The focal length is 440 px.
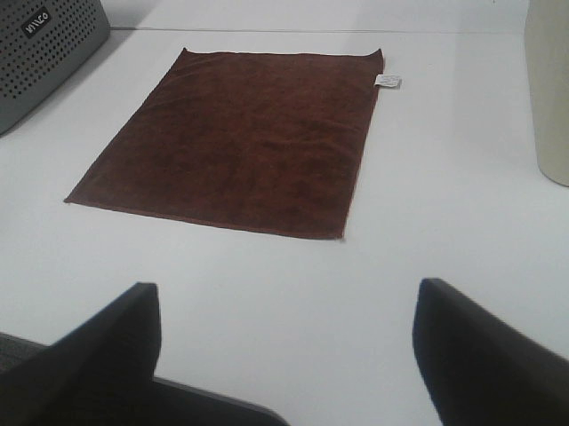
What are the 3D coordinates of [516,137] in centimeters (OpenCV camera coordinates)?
(26.4, -6.9, 51.1)

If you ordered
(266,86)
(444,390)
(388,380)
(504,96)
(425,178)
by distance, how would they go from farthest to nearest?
(266,86)
(504,96)
(425,178)
(388,380)
(444,390)

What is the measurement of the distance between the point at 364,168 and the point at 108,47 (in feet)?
1.84

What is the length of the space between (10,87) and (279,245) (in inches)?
18.58

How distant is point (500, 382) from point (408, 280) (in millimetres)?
336

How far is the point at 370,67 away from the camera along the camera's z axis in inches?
25.49

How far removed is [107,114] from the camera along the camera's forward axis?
65.8 cm

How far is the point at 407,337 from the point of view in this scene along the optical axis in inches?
14.51

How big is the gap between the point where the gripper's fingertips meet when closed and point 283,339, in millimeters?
277

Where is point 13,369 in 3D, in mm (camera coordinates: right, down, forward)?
(-46, 30, 77)

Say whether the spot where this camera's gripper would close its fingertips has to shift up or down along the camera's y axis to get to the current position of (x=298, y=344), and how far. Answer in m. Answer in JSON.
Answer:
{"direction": "down", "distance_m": 0.094}

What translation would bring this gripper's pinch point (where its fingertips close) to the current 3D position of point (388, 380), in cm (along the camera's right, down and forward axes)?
(8.1, 11.1, 22.7)

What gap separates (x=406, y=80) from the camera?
2.024 feet

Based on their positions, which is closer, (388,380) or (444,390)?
(444,390)

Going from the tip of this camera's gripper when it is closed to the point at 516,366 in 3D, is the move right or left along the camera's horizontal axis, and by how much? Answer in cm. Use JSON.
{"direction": "right", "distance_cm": 3.9}

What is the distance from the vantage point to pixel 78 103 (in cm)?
69.3

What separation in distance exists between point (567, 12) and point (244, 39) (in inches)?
19.75

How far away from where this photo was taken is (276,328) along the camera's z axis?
391mm

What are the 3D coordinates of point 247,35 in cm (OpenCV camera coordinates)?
(-6.4, -28.1, 77.1)

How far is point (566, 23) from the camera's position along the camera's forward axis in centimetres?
38.1

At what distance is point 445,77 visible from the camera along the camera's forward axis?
1.993 feet

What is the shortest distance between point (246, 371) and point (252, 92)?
1.326 feet

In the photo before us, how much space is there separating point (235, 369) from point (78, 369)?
1.038 ft

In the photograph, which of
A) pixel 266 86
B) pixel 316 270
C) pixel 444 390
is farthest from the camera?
pixel 266 86

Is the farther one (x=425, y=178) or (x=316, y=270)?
(x=425, y=178)

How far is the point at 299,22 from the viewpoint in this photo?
2.545ft

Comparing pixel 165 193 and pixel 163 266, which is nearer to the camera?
pixel 163 266
